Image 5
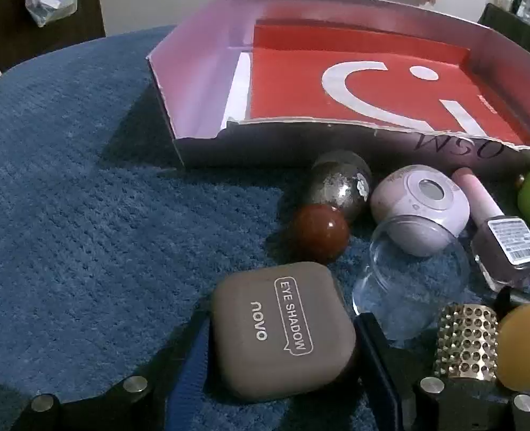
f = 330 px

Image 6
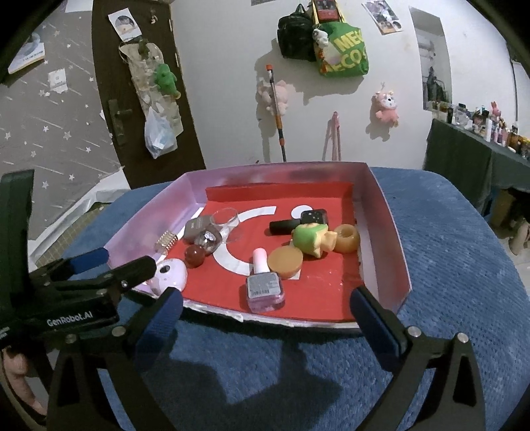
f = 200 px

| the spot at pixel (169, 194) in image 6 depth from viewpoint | 31.9 centimeters |
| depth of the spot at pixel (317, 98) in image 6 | 111.9 centimeters |
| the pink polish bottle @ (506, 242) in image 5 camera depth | 12.6 centimeters |
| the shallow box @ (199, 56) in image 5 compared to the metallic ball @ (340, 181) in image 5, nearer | The metallic ball |
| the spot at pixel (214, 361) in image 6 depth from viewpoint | 15.0 centimeters |
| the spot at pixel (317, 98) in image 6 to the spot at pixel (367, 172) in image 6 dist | 120.4 centimeters |
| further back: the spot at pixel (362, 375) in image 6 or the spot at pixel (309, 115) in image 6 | The spot at pixel (309, 115) in image 6 |
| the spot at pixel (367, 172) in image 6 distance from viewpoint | 24.4 centimeters |
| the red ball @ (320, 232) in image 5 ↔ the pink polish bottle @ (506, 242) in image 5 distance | 9.2 centimeters |
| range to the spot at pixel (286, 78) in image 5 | 27.0 centimeters |
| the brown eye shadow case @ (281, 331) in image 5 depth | 10.3 centimeters |
